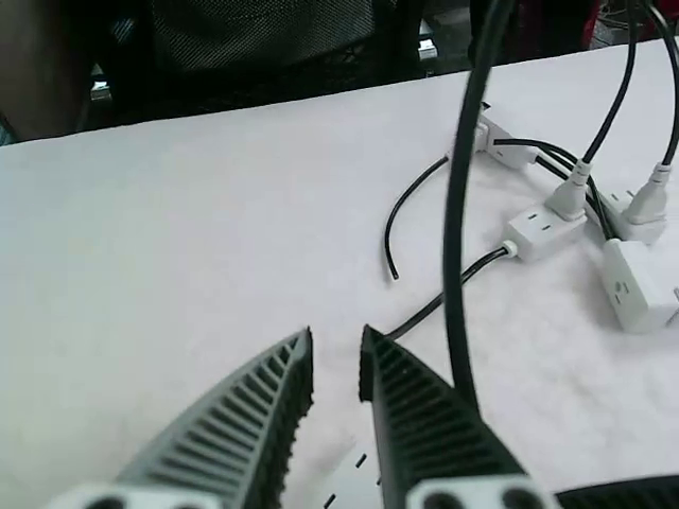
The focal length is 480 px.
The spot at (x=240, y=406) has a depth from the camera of 10.1 cm.
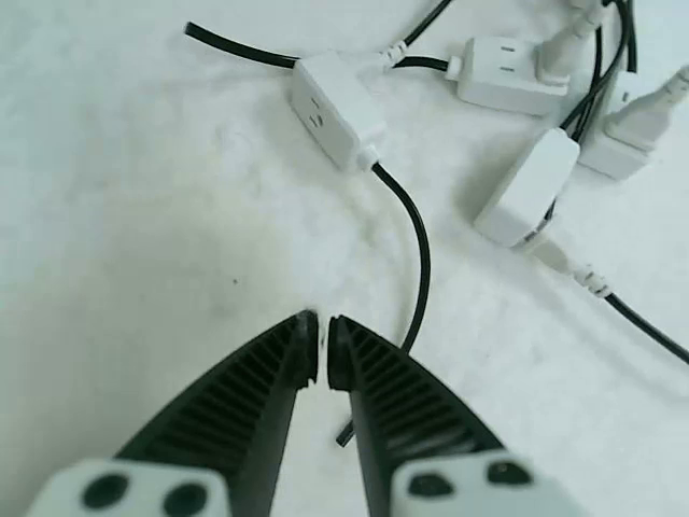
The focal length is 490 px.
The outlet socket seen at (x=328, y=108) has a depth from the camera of 21.5 cm.
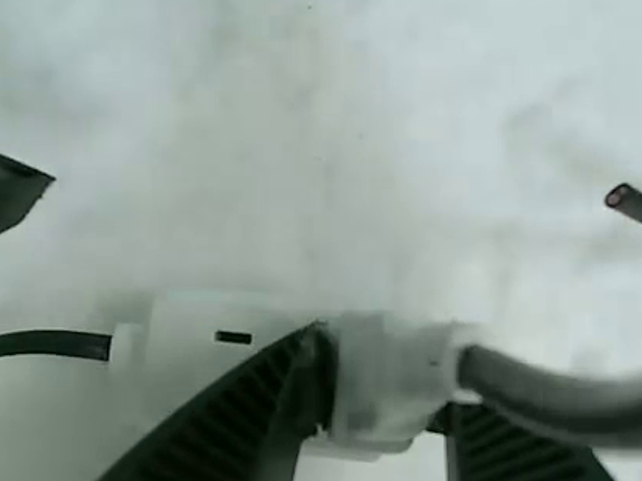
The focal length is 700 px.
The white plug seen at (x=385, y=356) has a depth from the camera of 12.0 cm.
